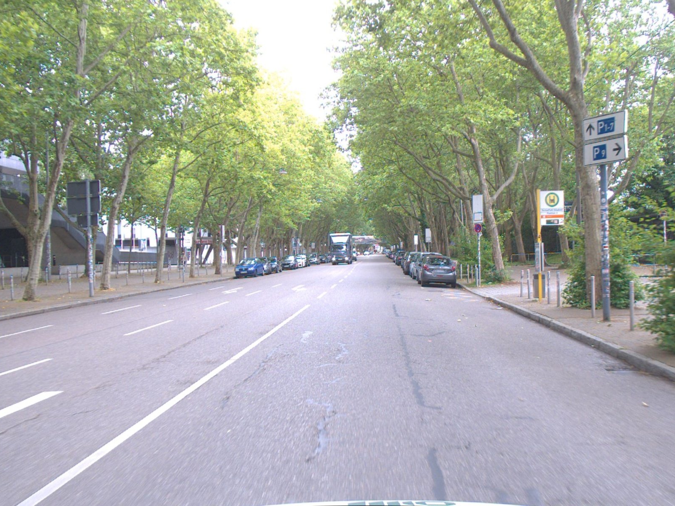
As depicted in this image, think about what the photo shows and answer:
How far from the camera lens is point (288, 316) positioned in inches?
676

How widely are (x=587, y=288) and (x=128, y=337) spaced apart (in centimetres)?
1119

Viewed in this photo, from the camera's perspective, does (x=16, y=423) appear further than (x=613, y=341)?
No

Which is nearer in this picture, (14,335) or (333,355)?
(333,355)

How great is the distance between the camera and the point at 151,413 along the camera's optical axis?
6.95 meters

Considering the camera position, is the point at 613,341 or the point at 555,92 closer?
the point at 613,341

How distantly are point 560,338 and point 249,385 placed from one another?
285 inches

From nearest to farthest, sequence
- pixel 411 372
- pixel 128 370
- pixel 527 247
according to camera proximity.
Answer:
pixel 411 372 < pixel 128 370 < pixel 527 247

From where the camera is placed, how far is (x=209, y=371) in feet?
30.4

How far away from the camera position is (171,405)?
285 inches

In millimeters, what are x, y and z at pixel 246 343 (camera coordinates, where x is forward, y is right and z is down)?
(12118, -1606, 1529)

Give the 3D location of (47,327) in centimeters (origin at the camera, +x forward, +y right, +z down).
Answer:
(1767, -738, 179)

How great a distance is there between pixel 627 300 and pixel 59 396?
12.8 m

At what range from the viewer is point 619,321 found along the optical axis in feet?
46.4

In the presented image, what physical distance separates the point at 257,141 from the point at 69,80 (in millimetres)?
18023

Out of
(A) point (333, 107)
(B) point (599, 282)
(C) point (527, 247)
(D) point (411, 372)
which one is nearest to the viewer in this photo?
(D) point (411, 372)

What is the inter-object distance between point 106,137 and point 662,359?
141 feet

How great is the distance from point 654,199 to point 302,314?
31.2ft

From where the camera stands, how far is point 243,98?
125ft

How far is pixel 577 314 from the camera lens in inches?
628

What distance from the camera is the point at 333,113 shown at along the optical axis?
106 feet

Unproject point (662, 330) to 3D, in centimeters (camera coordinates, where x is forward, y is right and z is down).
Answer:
(1113, 541, 123)

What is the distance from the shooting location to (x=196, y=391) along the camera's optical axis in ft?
26.2
